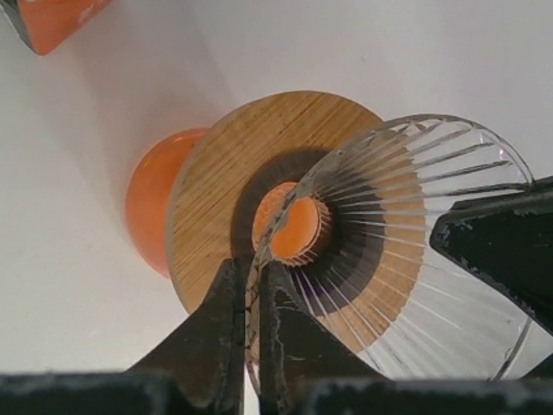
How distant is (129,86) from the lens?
0.288m

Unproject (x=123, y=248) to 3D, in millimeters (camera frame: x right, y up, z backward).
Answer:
(-82, -22, -296)

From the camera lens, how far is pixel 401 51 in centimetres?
35.0

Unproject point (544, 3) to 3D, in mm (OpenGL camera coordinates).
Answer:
(186, 142, -390)

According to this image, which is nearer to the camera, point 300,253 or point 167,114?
point 300,253

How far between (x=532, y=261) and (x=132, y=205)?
0.675 ft

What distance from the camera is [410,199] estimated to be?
182 mm

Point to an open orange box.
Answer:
[84, 0]

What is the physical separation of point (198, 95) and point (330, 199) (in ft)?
0.465

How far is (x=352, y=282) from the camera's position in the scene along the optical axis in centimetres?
19.1

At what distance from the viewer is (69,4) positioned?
0.573 ft

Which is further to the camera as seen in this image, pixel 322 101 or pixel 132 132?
pixel 132 132

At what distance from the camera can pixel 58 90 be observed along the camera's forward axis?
275 millimetres

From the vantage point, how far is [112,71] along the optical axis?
28.4cm

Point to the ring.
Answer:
(227, 176)

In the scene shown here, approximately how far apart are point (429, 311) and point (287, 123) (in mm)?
78

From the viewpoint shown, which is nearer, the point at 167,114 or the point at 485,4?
the point at 167,114

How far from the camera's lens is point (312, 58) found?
326 mm

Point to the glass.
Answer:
(416, 215)

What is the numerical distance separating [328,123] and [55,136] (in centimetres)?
15.7
